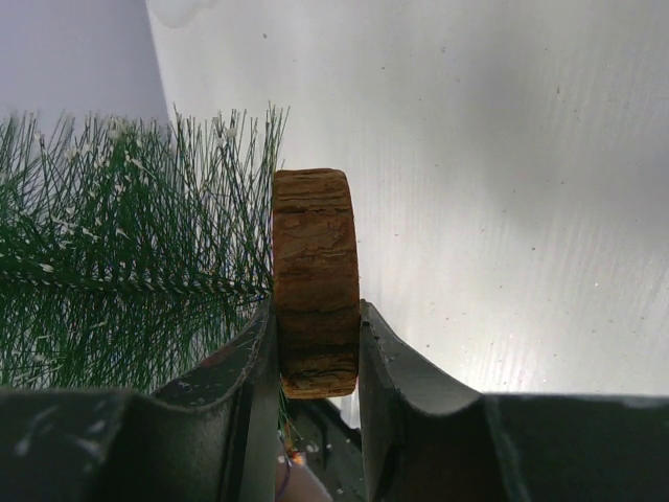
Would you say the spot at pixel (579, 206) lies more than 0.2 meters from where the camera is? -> no
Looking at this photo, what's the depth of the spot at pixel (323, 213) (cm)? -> About 12.9 centimeters from the camera.
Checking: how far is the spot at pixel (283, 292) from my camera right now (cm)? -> Its depth is about 12.4 centimeters.
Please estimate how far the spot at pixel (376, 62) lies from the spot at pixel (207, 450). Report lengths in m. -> I'd say 0.229 meters.
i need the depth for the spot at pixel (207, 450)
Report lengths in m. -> I'd say 0.051 meters.
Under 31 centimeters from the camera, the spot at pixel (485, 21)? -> yes
